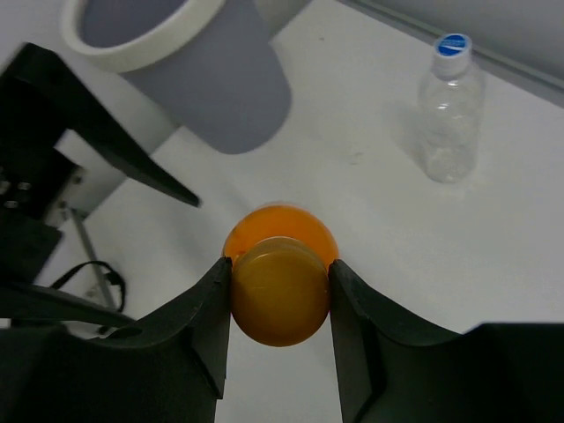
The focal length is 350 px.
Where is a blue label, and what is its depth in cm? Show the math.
Location: (453, 43)
Edge pixels: (438, 51), (464, 38)
Size in pixels = √((464 − 438)² + (51 − 38)²) = 29 px
Real size ≈ 2.4 cm
Depth = focal length × real size / size in pixels = 350 × 2.4 / 29 = 29.0 cm
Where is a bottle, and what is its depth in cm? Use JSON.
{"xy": [451, 90], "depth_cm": 32.8}
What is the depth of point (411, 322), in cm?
8.0
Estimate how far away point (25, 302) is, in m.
0.184
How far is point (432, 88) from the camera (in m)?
0.338
